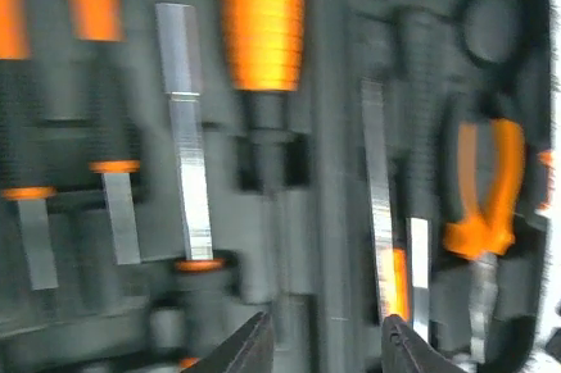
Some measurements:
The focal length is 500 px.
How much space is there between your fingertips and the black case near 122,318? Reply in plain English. Estimated at 10.7 cm.
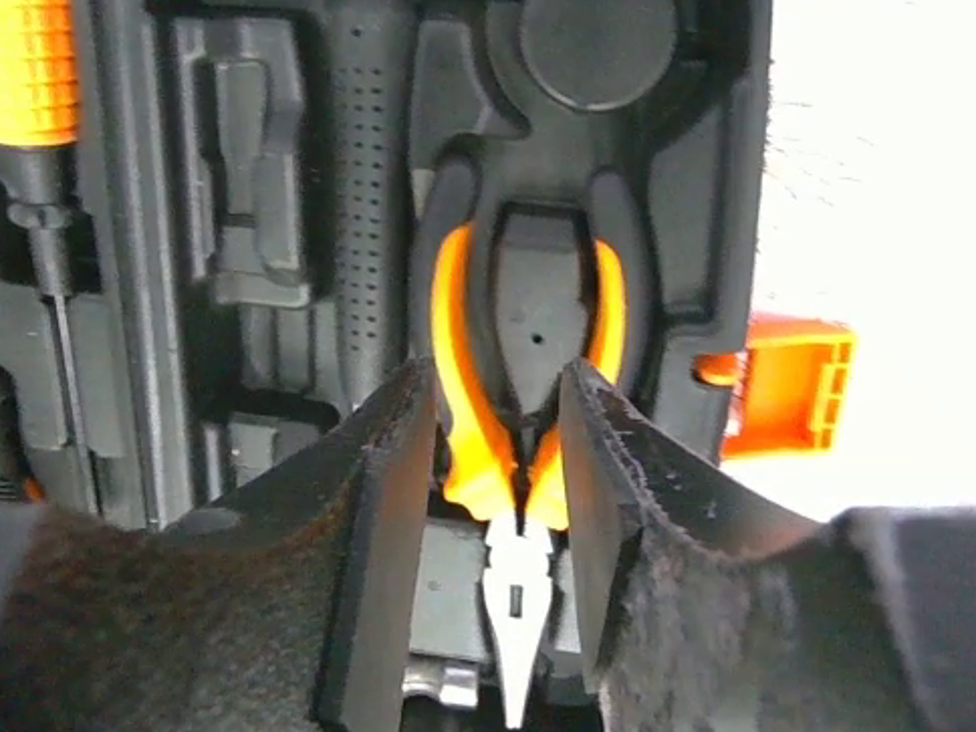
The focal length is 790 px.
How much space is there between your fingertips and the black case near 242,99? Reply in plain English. Estimated at 9.8 cm.
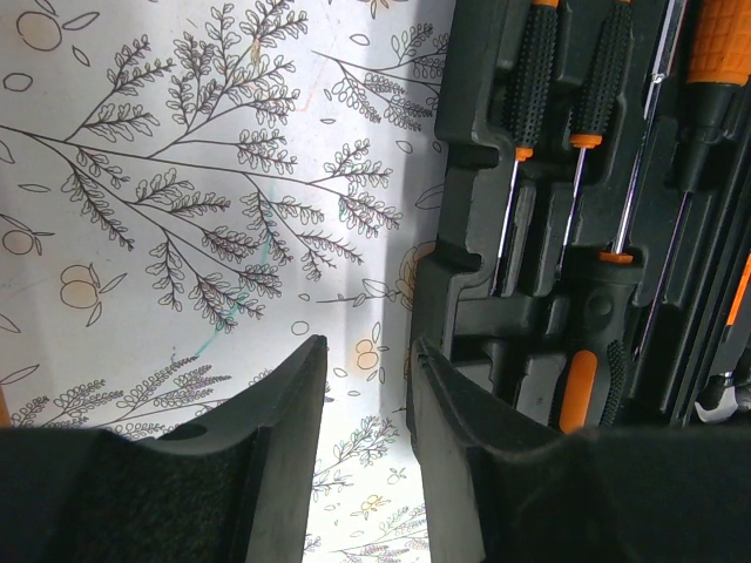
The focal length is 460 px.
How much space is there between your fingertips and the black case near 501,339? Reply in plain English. Estimated at 6.8 cm.
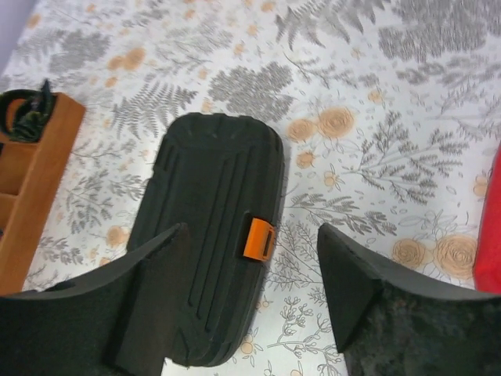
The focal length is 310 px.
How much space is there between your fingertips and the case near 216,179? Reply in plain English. Estimated at 16.0 cm.
